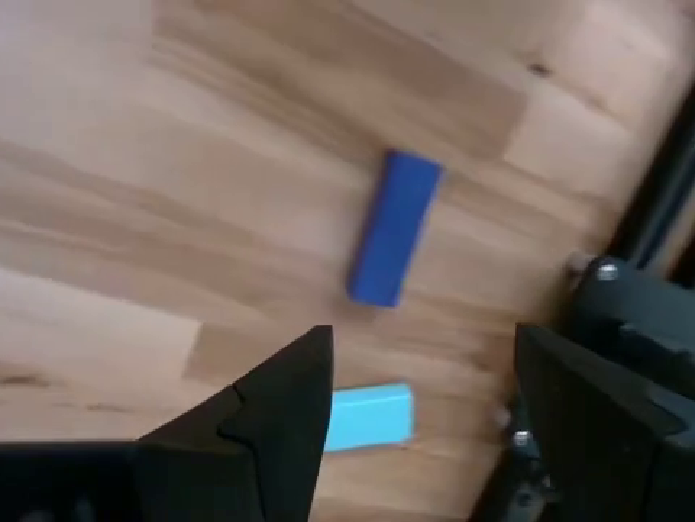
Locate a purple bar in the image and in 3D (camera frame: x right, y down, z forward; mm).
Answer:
(394, 228), at (24, -16, 230)

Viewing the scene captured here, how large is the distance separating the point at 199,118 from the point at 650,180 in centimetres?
25.0

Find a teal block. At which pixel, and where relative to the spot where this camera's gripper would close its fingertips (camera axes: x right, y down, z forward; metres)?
(369, 415), offset (-0.006, 0.068, 0.154)

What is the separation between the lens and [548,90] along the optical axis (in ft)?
0.78

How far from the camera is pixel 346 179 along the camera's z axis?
9.17 inches

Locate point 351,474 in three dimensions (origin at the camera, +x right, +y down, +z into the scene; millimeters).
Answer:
(3, 130, 283)

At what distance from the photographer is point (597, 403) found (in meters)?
0.07

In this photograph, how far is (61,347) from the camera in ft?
0.76

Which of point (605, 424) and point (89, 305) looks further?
point (89, 305)

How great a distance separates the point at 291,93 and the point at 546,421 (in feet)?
0.59

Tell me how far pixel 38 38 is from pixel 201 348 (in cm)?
15.0

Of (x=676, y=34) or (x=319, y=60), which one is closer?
(x=319, y=60)

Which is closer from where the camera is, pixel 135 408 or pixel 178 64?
pixel 178 64

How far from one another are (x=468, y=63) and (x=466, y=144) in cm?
3.9

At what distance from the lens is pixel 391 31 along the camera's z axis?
0.22 metres

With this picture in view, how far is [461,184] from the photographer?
24.4 centimetres

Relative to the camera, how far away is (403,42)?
0.718 ft

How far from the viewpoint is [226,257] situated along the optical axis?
233 mm

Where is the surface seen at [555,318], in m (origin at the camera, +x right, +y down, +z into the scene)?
(0.129, 0.035, 0.280)
